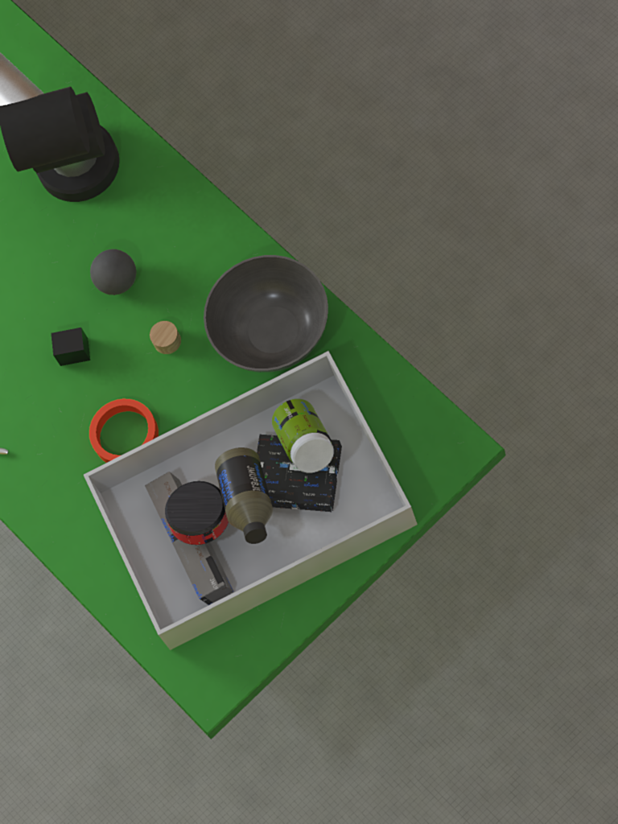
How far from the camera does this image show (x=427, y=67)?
14.001 ft

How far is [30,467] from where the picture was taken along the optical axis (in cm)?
336.1

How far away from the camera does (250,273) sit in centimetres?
337.1

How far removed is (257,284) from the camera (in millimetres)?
3383

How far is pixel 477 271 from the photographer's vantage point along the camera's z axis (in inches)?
161.62

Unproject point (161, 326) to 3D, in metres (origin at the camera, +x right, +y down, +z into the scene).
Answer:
(-0.212, -0.123, 3.379)

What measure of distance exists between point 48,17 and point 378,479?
155.0cm

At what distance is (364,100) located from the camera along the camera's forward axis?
167.86 inches

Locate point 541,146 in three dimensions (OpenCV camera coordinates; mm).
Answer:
(411, -471, 4175)

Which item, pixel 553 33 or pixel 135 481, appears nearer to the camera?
pixel 135 481

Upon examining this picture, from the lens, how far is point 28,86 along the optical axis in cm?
327.3

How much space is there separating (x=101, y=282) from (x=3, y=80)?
0.324m

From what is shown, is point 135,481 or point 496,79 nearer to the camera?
point 135,481

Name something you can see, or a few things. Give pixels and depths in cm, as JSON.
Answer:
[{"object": "cylinder", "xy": [165, 337], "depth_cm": 337.1}, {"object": "can", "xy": [196, 512], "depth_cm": 319.7}]

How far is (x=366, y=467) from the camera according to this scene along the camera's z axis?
3.278 metres

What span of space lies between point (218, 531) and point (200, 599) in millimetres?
95

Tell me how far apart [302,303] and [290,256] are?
86mm
